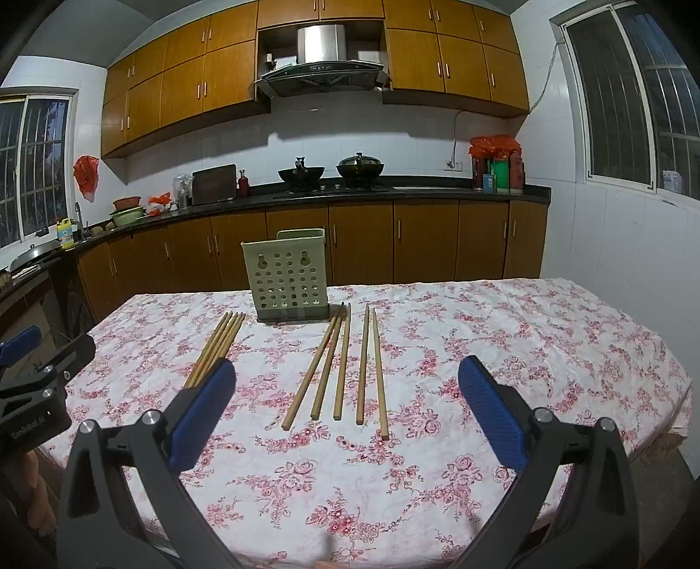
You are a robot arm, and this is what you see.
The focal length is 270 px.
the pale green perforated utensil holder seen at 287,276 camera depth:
0.434 m
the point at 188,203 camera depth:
1.975 m
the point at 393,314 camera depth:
0.476 m
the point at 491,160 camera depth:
1.775 m
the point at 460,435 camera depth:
0.225 m
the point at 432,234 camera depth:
1.604 m
